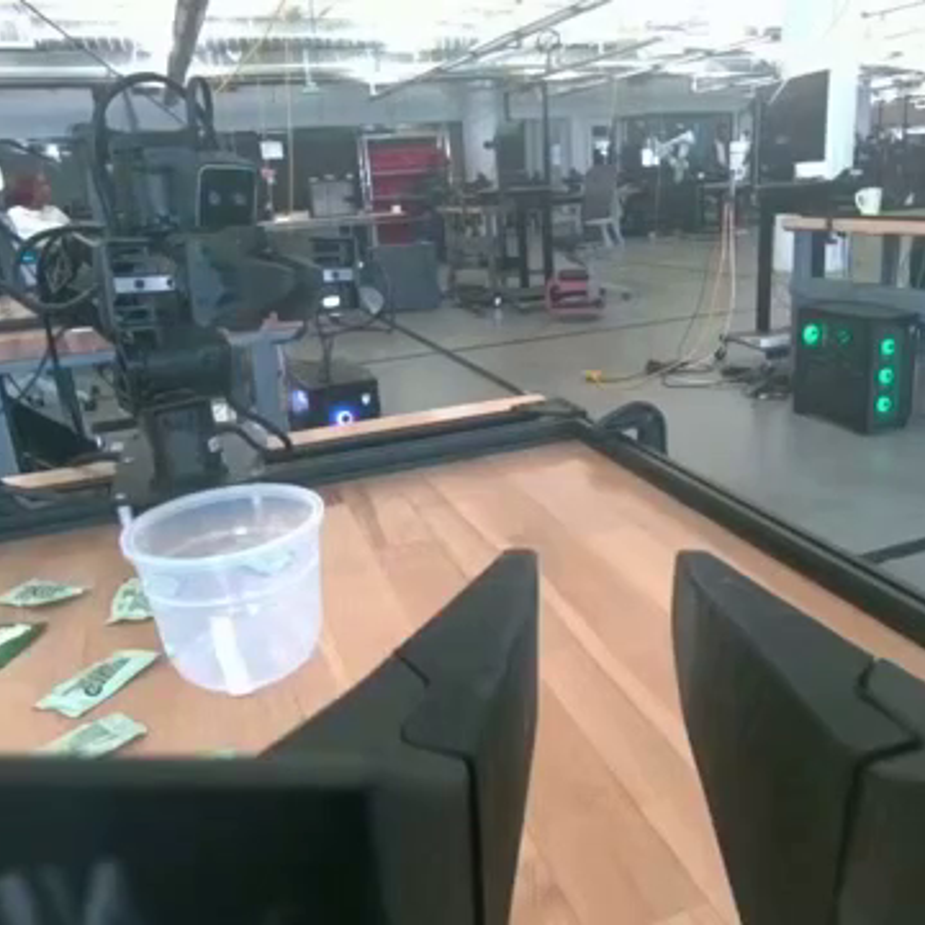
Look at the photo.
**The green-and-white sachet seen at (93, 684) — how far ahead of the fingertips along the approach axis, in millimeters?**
292

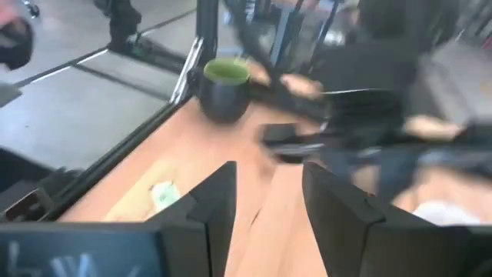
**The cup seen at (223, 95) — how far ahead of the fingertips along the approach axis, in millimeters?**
355

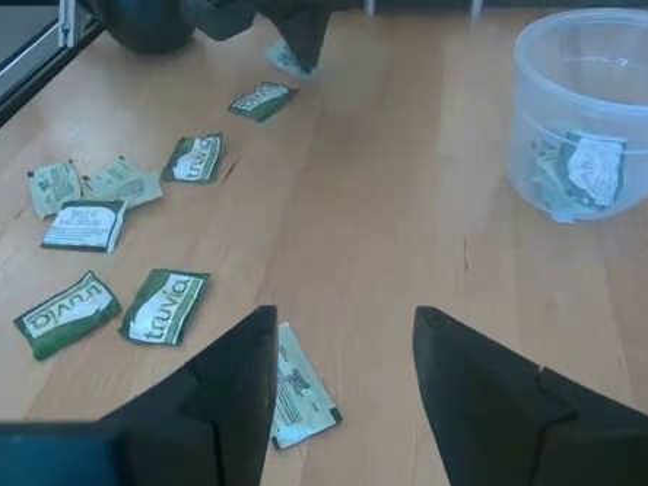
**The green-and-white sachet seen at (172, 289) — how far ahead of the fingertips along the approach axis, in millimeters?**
155

